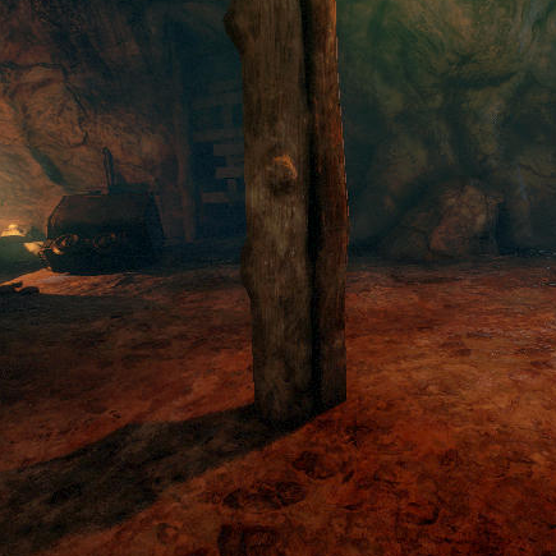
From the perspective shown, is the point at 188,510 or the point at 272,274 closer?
the point at 188,510

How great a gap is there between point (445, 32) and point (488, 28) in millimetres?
722

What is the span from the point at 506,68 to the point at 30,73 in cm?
964

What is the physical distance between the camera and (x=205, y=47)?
8420 millimetres

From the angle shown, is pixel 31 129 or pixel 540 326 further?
pixel 31 129

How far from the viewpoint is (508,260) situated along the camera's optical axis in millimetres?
5828

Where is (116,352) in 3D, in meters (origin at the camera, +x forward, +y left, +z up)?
(3.62, 1.30, -0.60)

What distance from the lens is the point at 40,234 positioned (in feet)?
28.8

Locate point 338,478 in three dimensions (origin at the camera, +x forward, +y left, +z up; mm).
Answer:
(1876, -285, -900)

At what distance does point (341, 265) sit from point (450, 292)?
2.75 metres

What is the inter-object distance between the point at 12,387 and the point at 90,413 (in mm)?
832

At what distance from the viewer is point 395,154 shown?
817cm

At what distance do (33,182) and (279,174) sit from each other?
9.83 m

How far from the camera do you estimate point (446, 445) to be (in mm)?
1991

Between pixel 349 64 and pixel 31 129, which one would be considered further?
pixel 31 129

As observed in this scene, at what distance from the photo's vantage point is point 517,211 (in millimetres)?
7112

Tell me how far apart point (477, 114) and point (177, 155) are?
21.3ft

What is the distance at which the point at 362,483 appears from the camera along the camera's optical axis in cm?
184

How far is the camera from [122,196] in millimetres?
7388

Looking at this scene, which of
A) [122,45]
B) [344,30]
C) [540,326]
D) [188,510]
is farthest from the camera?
[122,45]

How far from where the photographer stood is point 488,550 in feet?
4.71

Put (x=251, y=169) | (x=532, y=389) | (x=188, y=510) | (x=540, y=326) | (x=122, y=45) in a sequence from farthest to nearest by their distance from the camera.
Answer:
(x=122, y=45), (x=540, y=326), (x=532, y=389), (x=251, y=169), (x=188, y=510)

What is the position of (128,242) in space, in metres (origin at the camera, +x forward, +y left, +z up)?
(6.82, 2.32, 0.59)
